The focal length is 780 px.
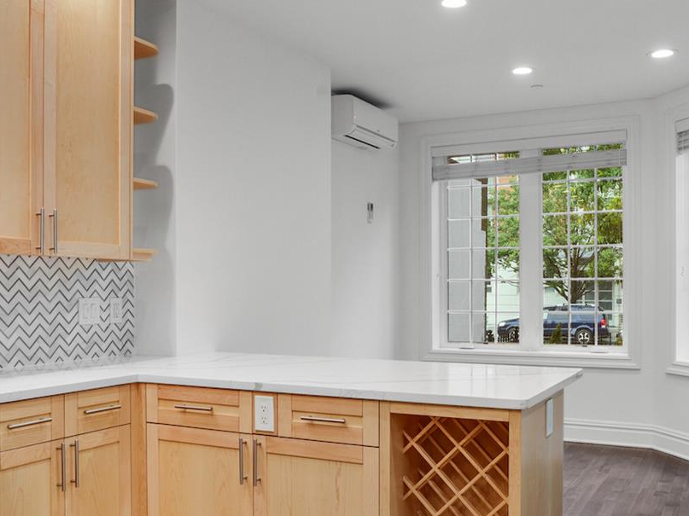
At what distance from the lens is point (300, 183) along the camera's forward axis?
4.56 m

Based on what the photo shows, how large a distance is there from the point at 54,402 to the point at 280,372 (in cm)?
80

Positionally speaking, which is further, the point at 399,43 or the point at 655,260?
the point at 655,260

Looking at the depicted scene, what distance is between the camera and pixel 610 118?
5.92 meters

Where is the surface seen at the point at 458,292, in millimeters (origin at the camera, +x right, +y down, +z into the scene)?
(988, 307, 6623)

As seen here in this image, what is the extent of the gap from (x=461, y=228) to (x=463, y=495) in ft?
14.2

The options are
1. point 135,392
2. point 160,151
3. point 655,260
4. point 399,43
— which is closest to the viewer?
point 135,392

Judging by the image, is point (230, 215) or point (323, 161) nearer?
point (230, 215)

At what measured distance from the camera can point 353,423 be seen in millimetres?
2517

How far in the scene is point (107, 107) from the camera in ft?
10.5

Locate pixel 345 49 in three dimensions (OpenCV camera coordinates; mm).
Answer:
(11, -1224, 4604)

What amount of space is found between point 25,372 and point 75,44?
1.30 m

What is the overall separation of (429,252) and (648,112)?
204 centimetres

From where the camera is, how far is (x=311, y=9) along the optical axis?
3951 millimetres

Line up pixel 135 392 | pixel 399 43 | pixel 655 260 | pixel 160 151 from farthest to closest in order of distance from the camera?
pixel 655 260 → pixel 399 43 → pixel 160 151 → pixel 135 392

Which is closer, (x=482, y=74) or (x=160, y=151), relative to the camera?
(x=160, y=151)

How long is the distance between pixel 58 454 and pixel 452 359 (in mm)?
4322

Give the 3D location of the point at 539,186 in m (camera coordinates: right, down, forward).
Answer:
(1.58, -0.57, 6.26)

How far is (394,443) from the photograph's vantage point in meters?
2.48

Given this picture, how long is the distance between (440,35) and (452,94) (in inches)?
55.0

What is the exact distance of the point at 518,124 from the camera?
628cm

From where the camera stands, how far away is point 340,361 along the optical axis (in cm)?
330

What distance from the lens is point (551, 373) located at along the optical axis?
9.03ft
